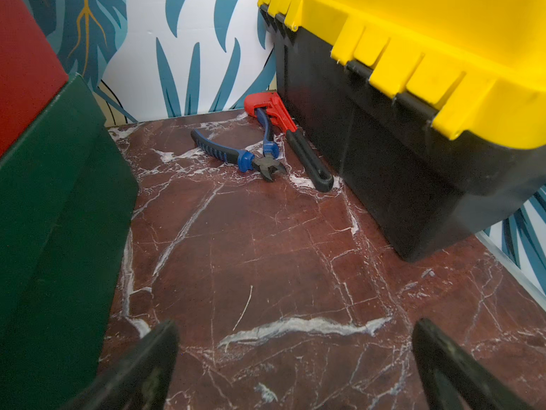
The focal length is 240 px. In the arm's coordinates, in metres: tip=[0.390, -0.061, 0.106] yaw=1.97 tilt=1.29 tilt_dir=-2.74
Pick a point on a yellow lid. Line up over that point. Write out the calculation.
Yellow lid: at (523, 60)
Spot straight below the gripper: (294, 386)
Offset right in the picture ≈ 0.096 m
Offset up in the picture ≈ 0.077 m
Picture right, in the arm's axes = (cos(yaw), sin(yaw)) = (cos(1.97), sin(1.97)) = (-0.389, 0.921)
Picture up, in the arm's axes = (-sin(yaw), cos(yaw)) = (-0.921, -0.389)
Move = offset right × picture right + offset up × picture up = 0.096 × (-0.389, 0.921) + 0.077 × (-0.921, -0.389) = (-0.108, 0.058) m
Goal = tip + move = (0.390, -0.061) + (-0.108, 0.058) = (0.282, -0.003) m
Length of the move = √((-0.108)² + 0.058²) = 0.123 m
Lined up before the move (within 0.02 m)? 0.123 ≥ 0.02, so no
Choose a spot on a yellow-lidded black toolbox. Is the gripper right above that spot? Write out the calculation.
Yellow-lidded black toolbox: at (447, 89)
Spot straight below the gripper: (294, 386)
Offset right in the picture ≈ 0.076 m
Offset up in the picture ≈ 0.086 m
Picture right, in the arm's axes = (cos(yaw), sin(yaw)) = (cos(1.97), sin(1.97)) = (-0.389, 0.921)
Picture up, in the arm's axes = (-sin(yaw), cos(yaw)) = (-0.921, -0.389)
Move = offset right × picture right + offset up × picture up = 0.076 × (-0.389, 0.921) + 0.086 × (-0.921, -0.389) = (-0.109, 0.037) m
Goal = tip + move = (0.390, -0.061) + (-0.109, 0.037) = (0.281, -0.024) m
Length of the move = √((-0.109)² + 0.037²) = 0.115 m
Lined up (within 0.02 m)? 0.115 ≥ 0.02, so no
